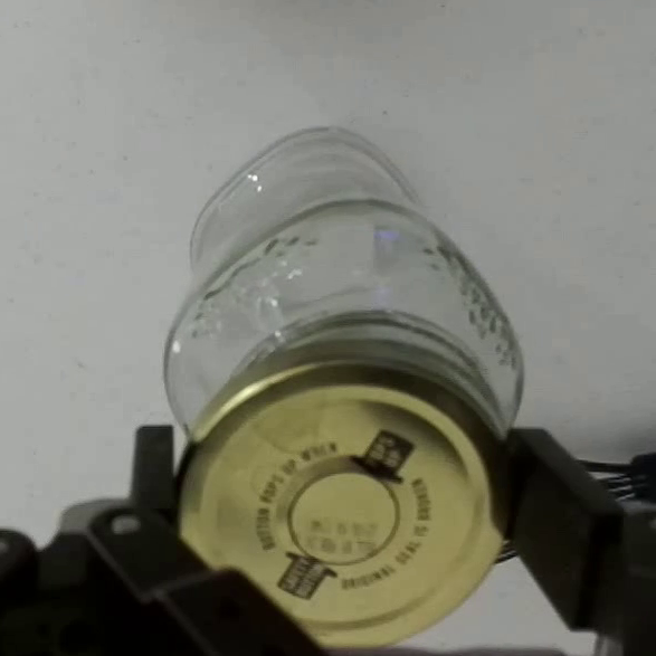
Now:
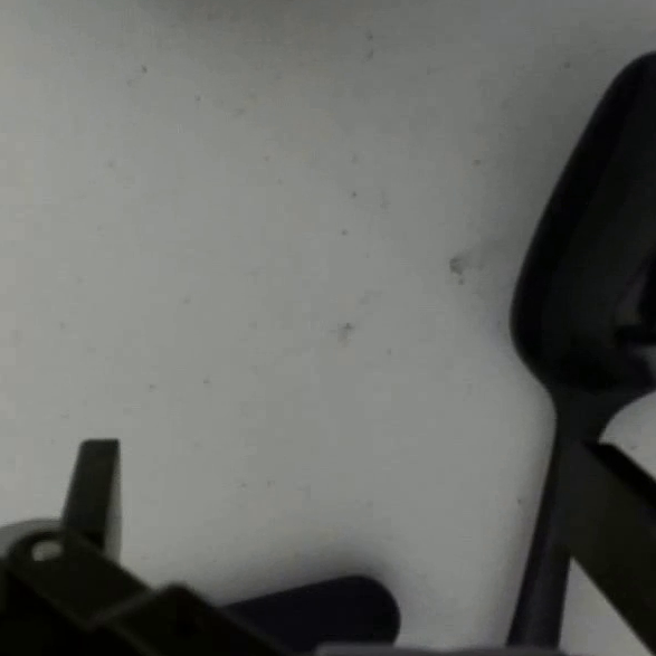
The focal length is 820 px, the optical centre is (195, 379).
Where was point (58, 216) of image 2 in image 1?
out of view
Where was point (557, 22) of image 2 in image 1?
out of view
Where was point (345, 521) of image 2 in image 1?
out of view
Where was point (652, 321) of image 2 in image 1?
out of view
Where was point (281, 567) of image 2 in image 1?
out of view
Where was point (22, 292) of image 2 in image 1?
out of view
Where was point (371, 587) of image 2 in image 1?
out of view
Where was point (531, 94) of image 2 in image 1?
out of view
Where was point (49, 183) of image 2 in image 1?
out of view
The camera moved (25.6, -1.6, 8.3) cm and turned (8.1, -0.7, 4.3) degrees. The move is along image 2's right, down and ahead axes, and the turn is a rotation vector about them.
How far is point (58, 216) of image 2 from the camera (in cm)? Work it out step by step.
Match in image 1: out of view, so can't triangulate
Depth ≈ 21.6 cm
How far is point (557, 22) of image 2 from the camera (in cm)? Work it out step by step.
Match in image 1: out of view, so can't triangulate
Depth ≈ 19.5 cm
